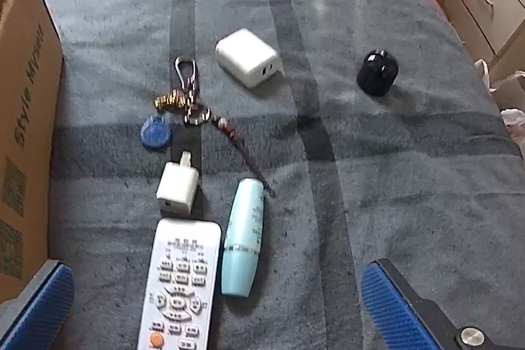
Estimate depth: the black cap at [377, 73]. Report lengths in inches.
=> 12.3 in
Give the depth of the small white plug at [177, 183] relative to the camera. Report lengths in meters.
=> 0.261 m
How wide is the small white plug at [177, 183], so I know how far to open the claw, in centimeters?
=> 2.8 cm
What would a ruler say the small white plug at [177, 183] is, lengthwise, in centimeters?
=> 5.0 cm
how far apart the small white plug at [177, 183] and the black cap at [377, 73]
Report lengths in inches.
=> 8.6 in
